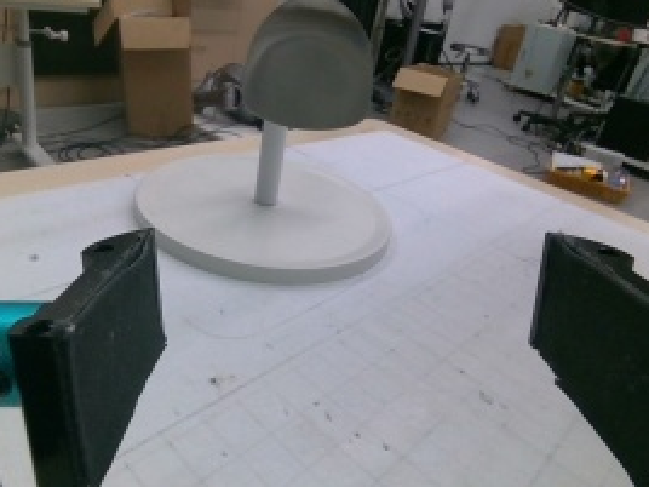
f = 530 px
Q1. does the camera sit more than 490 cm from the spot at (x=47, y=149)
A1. Nope.

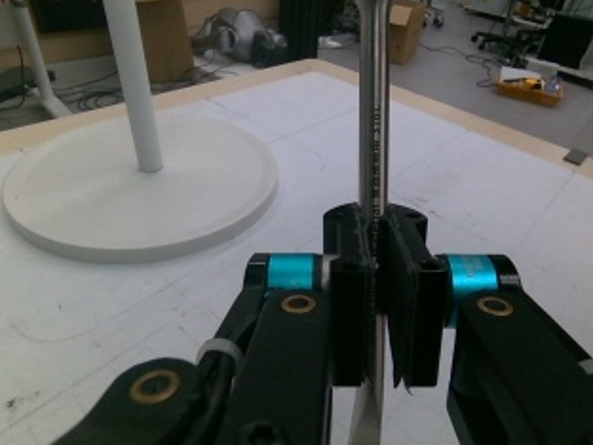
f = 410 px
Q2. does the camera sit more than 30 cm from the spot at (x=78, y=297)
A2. Nope.

